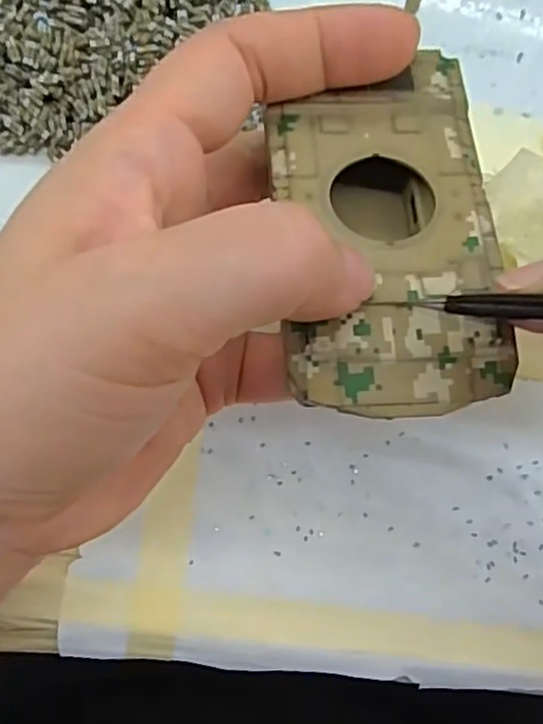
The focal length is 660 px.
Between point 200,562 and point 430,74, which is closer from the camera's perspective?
point 430,74

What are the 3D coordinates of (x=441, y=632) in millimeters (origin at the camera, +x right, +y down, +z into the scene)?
(58, 94, 212)

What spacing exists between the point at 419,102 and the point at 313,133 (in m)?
0.029

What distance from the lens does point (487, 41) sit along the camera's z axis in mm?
255

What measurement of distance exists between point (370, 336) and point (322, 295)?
2.3cm

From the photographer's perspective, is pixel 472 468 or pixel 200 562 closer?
pixel 200 562

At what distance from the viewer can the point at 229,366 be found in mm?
170

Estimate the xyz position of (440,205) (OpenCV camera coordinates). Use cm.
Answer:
(3.9, -3.4, 16.1)

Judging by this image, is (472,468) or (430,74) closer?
(430,74)

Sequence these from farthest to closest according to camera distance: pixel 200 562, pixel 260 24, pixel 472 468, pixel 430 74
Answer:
pixel 472 468
pixel 200 562
pixel 430 74
pixel 260 24

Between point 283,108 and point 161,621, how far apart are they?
0.151m

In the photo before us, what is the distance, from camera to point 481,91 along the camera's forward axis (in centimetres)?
25.1

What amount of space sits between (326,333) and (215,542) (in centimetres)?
9.4

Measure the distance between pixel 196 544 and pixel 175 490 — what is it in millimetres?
18

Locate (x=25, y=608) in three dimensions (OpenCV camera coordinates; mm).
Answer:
(-76, 77, 193)

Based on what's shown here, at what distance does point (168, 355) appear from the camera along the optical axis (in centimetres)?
11.0

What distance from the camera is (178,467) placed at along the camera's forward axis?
0.683 ft

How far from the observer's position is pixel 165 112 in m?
0.146

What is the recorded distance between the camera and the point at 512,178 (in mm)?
197

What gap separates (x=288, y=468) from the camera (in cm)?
21.5

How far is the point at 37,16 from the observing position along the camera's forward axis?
0.224m

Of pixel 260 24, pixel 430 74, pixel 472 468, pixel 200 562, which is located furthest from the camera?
pixel 472 468

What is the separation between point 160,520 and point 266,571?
38 millimetres
